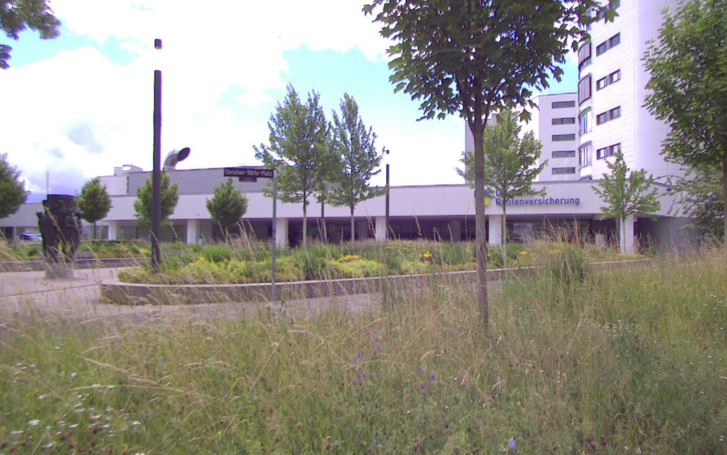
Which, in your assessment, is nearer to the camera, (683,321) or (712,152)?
(683,321)

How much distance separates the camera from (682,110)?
1174 cm

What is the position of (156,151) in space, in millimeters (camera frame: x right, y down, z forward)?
(-5163, -1816, 13696)

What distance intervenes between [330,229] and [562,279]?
55981 millimetres

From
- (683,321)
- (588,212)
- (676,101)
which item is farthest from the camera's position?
(588,212)

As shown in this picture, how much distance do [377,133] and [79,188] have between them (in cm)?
2469

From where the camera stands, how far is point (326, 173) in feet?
67.4

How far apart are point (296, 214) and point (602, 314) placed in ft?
141

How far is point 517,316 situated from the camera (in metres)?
6.94

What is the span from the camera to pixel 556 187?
40838 mm

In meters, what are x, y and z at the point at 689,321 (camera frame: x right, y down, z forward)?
(3.87, 1.06, 6.23)

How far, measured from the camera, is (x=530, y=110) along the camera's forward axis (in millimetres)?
5724

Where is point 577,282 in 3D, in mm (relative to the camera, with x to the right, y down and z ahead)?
(3349, 835, 8287)

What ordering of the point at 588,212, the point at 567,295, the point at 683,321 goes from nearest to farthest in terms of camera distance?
the point at 683,321
the point at 567,295
the point at 588,212

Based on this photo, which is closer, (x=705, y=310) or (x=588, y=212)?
(x=705, y=310)

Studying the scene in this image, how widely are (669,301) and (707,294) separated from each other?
0.46 metres

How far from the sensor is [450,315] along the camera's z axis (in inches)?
264

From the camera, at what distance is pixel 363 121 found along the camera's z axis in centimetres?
2371

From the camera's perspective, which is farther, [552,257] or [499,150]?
[499,150]

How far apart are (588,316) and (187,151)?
66.8 meters

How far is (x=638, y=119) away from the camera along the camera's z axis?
45.8 meters

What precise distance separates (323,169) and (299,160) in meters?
1.08

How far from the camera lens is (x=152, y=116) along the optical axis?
13.6 metres
